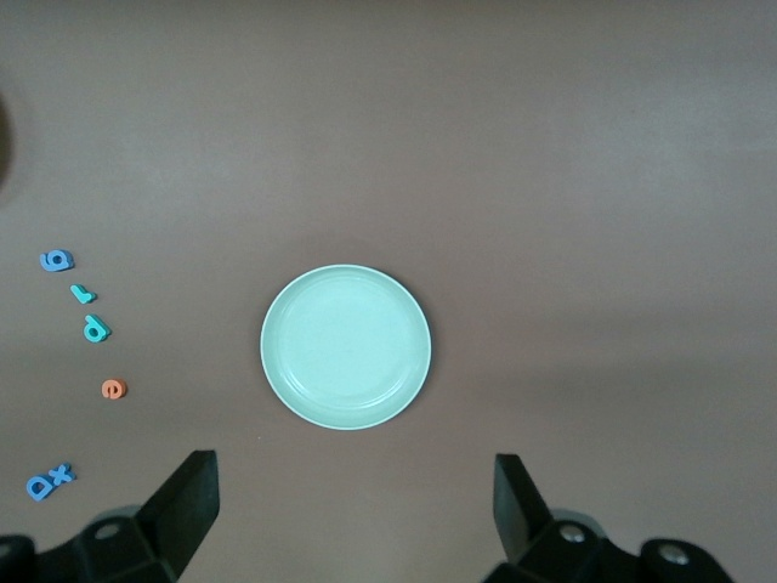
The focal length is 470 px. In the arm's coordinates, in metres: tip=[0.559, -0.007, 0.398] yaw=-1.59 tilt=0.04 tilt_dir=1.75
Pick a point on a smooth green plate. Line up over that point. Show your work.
Smooth green plate: pixel (346, 340)
Going straight down, the gripper lands at: (392, 303)
Error right in the picture ≈ -0.055 m
Error up in the picture ≈ -0.046 m
Picture right, in the arm's axes = (cos(yaw), sin(yaw)) = (cos(-1.59), sin(-1.59)) = (-0.019, -1.000)
Picture up, in the arm's axes = (-sin(yaw), cos(yaw)) = (1.000, -0.019)
Move = error right × picture right + error up × picture up = -0.055 × (-0.019, -1.000) + (-0.046) × (1.000, -0.019) = (-0.045, 0.056) m
New position = tip + move = (0.559, -0.007) + (-0.045, 0.056) = (0.514, 0.049) m
Length of the move = √((-0.045)² + 0.056²) = 0.072 m
Lined up to begin with (within 0.02 m)? 0.072 ≥ 0.02, so no
